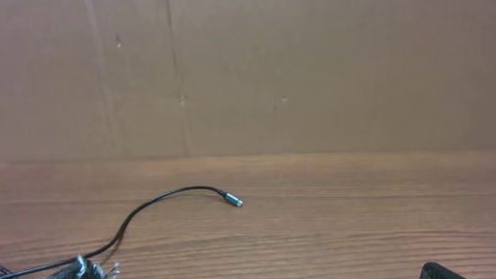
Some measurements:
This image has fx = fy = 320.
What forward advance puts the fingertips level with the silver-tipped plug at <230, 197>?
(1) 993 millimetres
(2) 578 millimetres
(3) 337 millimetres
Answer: 3
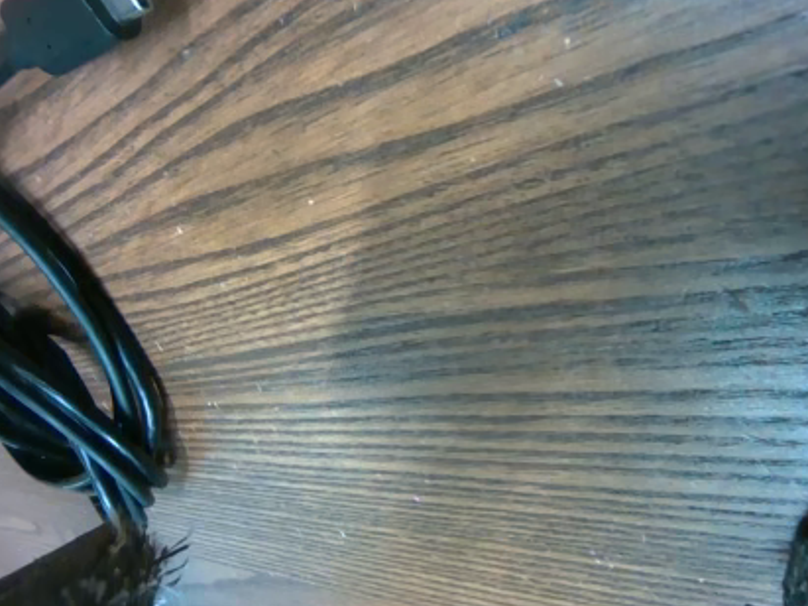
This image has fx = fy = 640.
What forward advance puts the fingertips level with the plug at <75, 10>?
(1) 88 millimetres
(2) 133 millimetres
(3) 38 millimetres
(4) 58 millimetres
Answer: 3
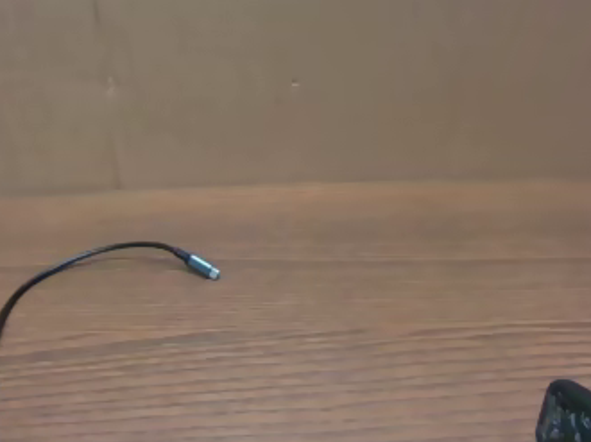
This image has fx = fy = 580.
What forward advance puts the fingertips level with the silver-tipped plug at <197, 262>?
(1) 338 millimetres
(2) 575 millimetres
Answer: 1
